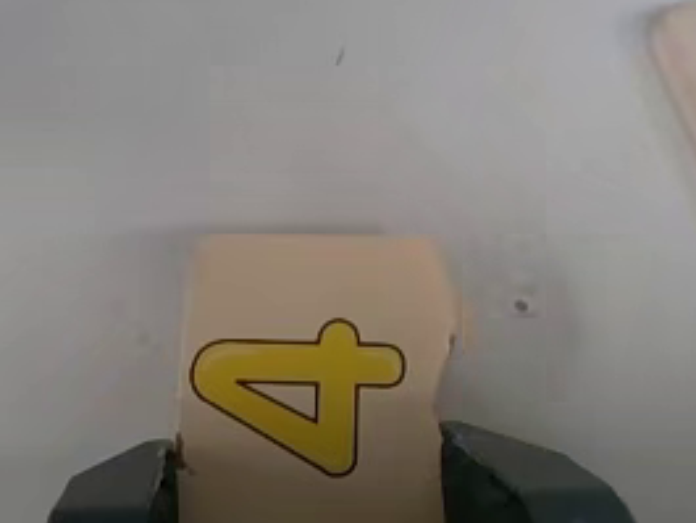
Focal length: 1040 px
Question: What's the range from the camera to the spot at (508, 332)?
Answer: 12.0 cm

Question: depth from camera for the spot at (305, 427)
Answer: 9.8 cm

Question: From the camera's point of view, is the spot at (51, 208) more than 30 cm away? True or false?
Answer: False

